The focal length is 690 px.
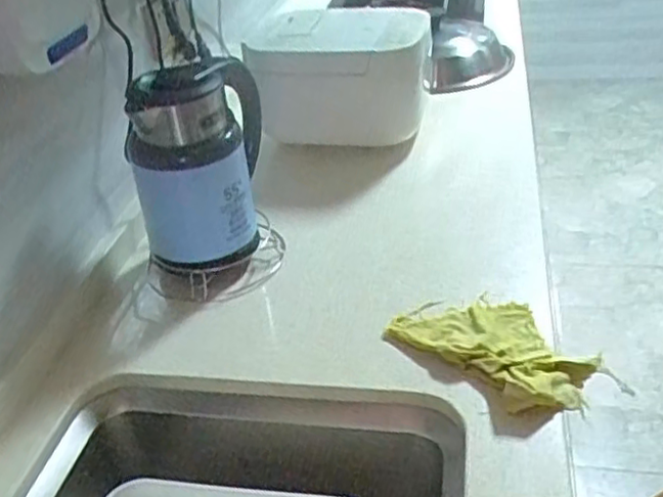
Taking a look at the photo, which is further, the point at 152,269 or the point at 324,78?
the point at 324,78

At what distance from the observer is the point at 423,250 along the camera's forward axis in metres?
0.981

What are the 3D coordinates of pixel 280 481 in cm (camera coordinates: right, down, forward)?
(-5.9, 27.0, 80.3)

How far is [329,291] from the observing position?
0.912m

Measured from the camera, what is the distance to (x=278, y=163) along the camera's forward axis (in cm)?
124.7

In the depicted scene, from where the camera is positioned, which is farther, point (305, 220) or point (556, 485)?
point (305, 220)

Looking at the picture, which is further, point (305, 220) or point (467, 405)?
point (305, 220)

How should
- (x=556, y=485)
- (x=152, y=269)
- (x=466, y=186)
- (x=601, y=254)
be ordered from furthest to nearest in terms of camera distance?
(x=601, y=254)
(x=466, y=186)
(x=152, y=269)
(x=556, y=485)

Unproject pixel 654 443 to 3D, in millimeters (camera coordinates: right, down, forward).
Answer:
(775, 468, 1665)

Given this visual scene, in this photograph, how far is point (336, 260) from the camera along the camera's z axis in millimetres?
962

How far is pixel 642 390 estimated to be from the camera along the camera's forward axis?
1793mm

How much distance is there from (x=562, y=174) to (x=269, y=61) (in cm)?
189.8

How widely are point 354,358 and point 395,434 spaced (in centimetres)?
9.6

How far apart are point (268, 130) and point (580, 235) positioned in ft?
5.029

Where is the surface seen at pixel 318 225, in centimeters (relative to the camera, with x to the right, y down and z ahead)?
(-1.9, -3.4, 101.6)

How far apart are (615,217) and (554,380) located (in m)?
1.892

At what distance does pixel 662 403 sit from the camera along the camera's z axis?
1750 mm

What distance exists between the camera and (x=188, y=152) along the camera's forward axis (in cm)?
84.8

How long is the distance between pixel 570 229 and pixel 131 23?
178.1cm

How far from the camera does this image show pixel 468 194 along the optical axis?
3.492 feet

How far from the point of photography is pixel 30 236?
2.775 ft

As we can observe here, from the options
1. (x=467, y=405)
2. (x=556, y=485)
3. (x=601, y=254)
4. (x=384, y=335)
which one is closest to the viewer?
(x=556, y=485)

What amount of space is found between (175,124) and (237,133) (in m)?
0.102
